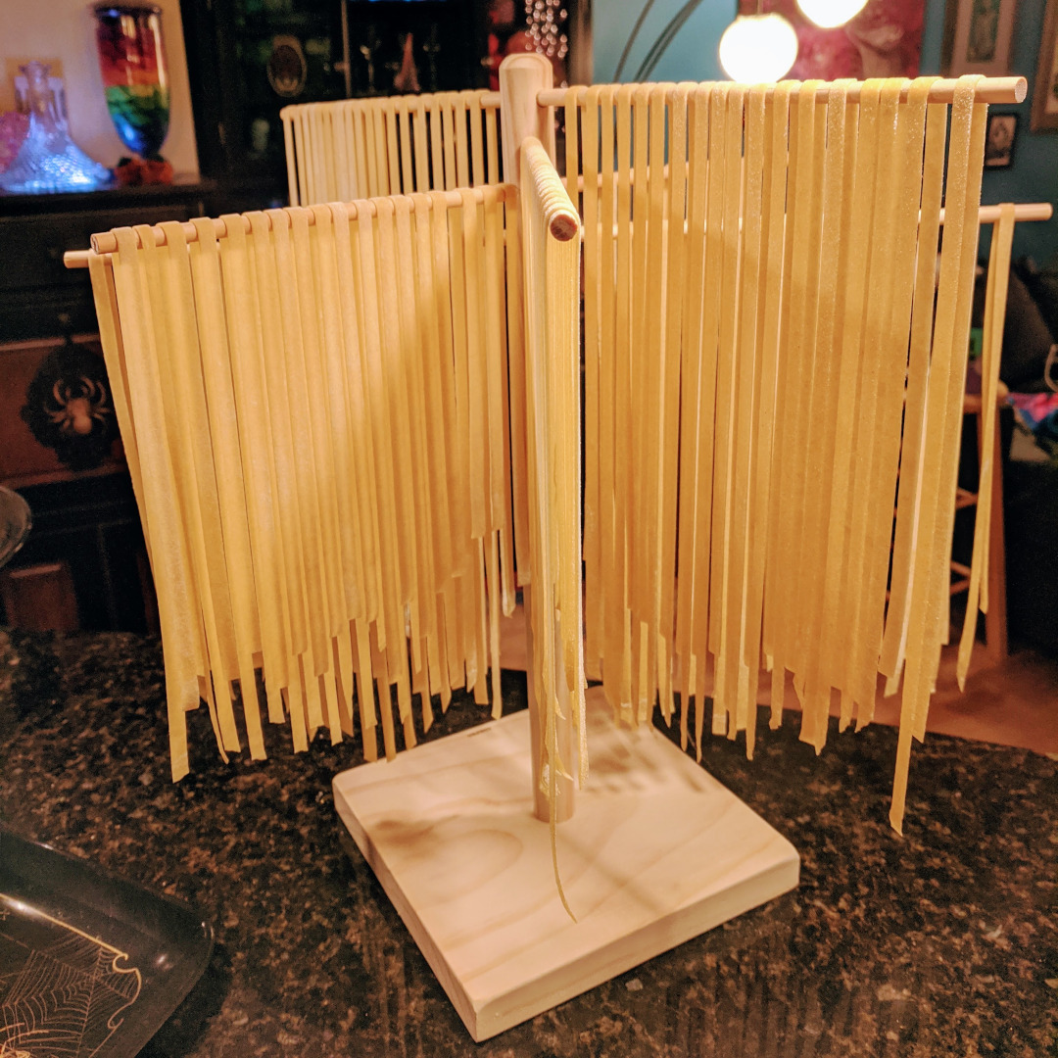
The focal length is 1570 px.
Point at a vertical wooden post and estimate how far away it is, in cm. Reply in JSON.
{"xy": [515, 131], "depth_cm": 70.6}
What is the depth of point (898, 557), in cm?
65.2
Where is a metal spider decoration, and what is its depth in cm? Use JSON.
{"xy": [72, 407], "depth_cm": 161.3}
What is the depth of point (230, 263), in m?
0.632
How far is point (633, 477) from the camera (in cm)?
74.4
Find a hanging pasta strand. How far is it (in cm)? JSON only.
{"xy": [766, 391], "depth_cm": 67.0}
